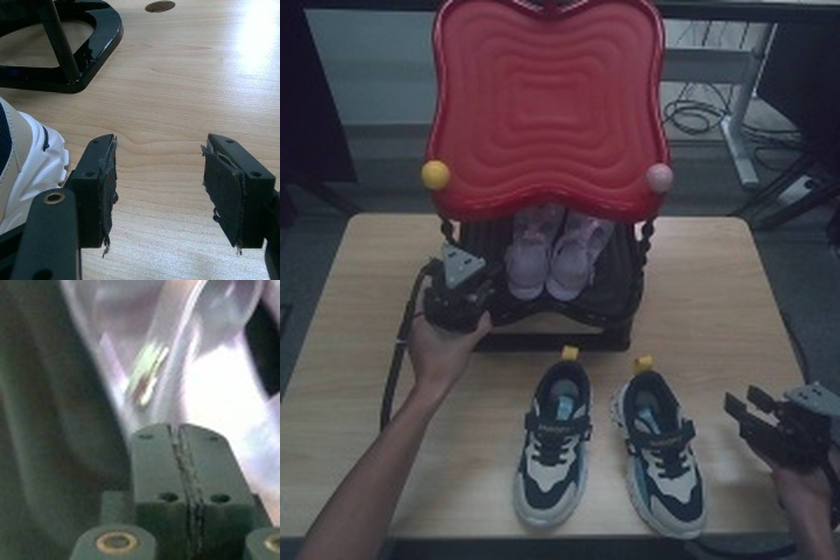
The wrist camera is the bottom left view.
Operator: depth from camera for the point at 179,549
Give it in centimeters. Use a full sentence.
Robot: The point at 179,549 is at a depth of 8.6cm.
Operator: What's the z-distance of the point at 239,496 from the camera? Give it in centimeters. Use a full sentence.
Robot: The distance from the camera to the point at 239,496 is 8.8cm.
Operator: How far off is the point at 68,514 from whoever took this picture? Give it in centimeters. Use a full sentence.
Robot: The camera sees the point at 68,514 at a depth of 16.4cm.
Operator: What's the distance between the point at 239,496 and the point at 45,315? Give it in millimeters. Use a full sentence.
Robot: Between the point at 239,496 and the point at 45,315, the distance is 136mm.
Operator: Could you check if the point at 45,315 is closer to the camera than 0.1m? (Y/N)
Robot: N
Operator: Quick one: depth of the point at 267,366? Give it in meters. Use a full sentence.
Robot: In this image, the depth of the point at 267,366 is roughly 0.194m.
